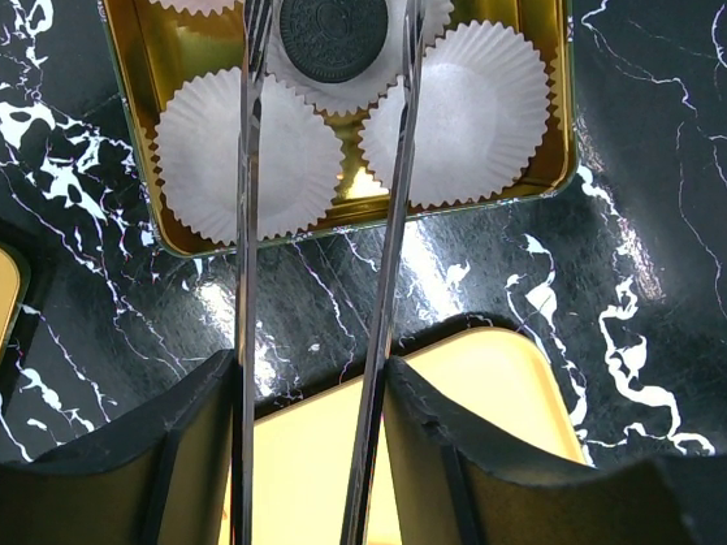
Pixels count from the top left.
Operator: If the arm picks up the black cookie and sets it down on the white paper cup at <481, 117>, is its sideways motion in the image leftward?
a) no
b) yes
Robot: a) no
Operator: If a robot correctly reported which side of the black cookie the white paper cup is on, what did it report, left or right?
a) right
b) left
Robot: a) right
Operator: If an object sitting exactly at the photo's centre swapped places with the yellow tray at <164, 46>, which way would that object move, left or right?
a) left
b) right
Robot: a) left
